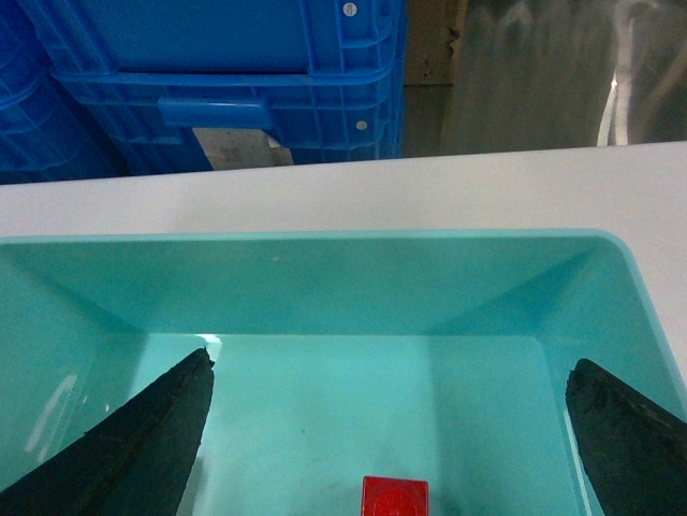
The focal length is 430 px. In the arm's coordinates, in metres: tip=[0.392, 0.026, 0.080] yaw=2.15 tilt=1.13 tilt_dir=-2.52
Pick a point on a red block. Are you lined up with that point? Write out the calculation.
Red block: pixel (395, 497)
Spot straight below the gripper: (393, 478)
Offset right in the image ≈ 0.000 m
Offset up in the image ≈ -0.014 m
Image right, in the arm's axes = (cos(yaw), sin(yaw)) = (cos(2.15), sin(2.15)) = (-0.547, 0.837)
Image up, in the arm's axes = (-sin(yaw), cos(yaw)) = (-0.837, -0.547)
Move = offset right × image right + offset up × image up = 0.000 × (-0.547, 0.837) + (-0.014) × (-0.837, -0.547) = (0.012, 0.008) m
Target = tip + move = (0.392, 0.026) + (0.012, 0.008) = (0.404, 0.034) m
Distance to move = √(0.012² + 0.008²) = 0.014 m
Lined up (within 0.02 m)? 0.014 < 0.02, so yes
